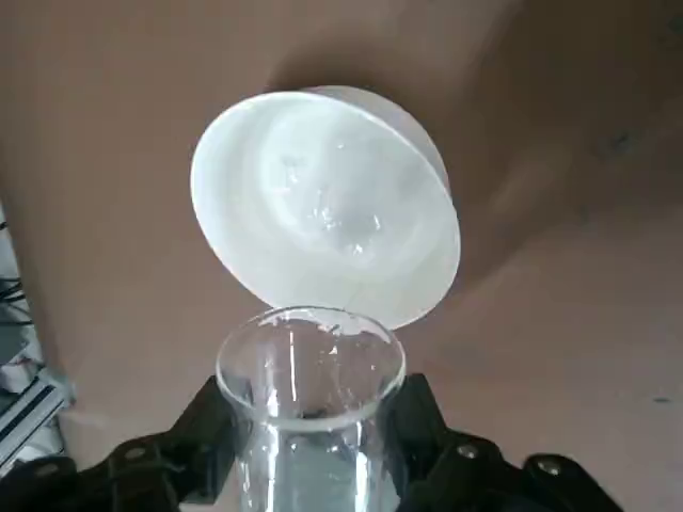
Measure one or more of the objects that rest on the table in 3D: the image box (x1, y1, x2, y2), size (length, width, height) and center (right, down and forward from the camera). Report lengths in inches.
- white bowl: [191, 86, 460, 329], [4.5, 4.4, 1.9], [-0.2, -0.9, 7.4] in

